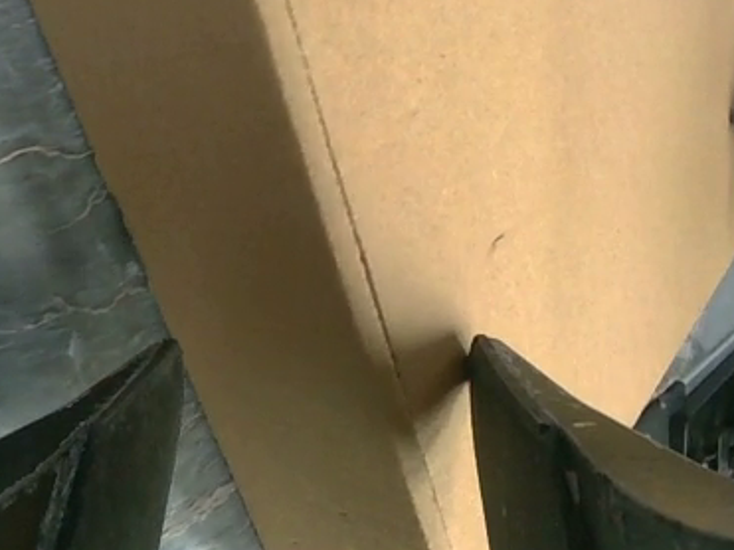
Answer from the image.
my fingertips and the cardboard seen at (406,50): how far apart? 5.9 centimetres
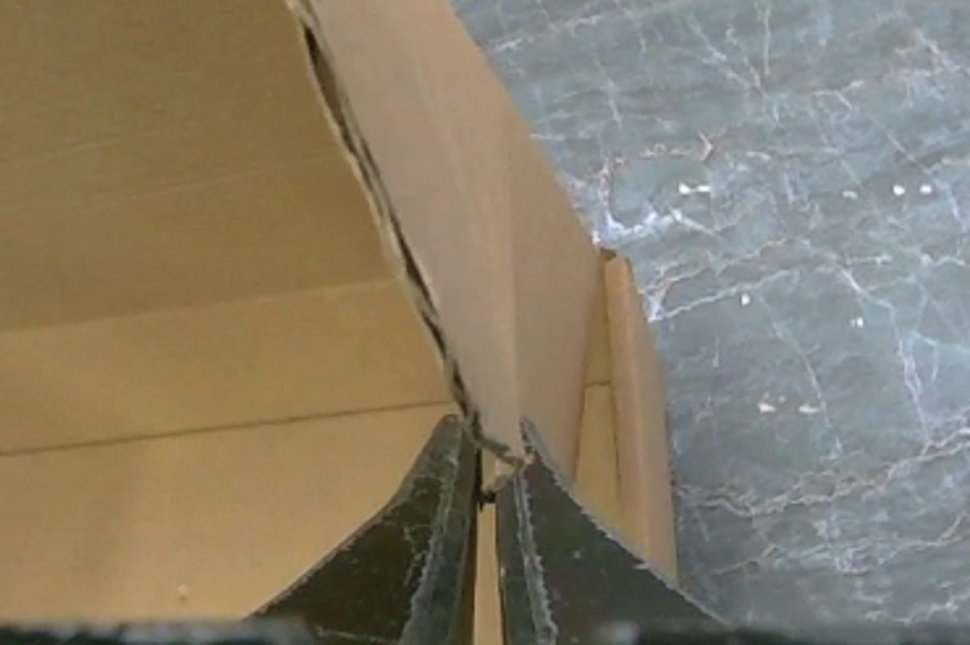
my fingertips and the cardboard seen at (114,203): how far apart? 9.2 centimetres
